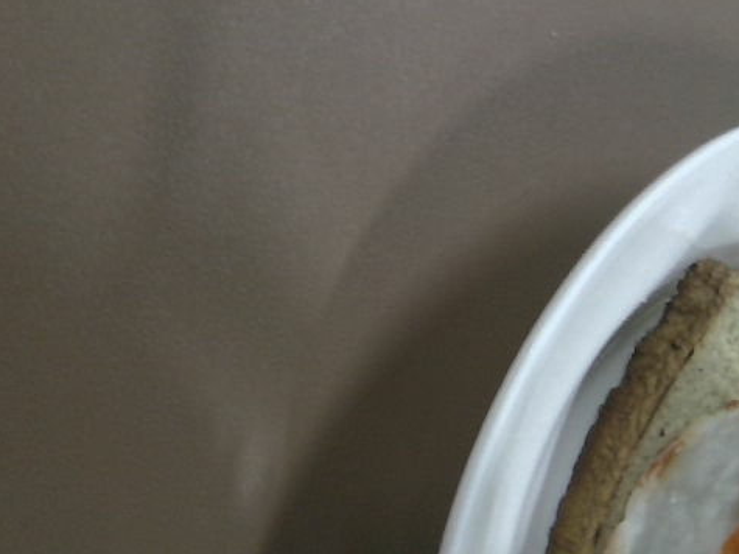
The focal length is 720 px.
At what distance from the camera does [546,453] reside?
151 mm

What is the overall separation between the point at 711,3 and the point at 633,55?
0.033 metres

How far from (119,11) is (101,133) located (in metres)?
0.019

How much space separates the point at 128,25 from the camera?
0.116m

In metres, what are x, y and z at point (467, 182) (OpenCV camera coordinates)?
(0.021, -0.020, 0.151)

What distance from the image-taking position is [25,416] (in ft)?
0.379

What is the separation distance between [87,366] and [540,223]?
9.8cm

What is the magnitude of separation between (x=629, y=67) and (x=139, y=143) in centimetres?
11.5

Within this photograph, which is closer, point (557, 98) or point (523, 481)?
point (523, 481)

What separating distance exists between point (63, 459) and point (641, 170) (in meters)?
0.142

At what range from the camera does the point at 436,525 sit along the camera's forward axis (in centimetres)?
15.8

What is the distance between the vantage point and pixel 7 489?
0.115 meters

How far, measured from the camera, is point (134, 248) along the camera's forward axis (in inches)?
4.74

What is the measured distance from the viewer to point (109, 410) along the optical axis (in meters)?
0.121

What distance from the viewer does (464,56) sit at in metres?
0.147

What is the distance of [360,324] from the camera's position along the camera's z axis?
0.466 feet

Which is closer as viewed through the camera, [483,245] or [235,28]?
[235,28]

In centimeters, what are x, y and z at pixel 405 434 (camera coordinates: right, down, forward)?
(0.8, 3.3, 15.1)

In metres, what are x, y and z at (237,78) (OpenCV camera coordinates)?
(-0.022, -0.034, 0.125)

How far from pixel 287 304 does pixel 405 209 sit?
0.030 m

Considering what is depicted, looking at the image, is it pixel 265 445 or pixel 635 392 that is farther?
pixel 635 392
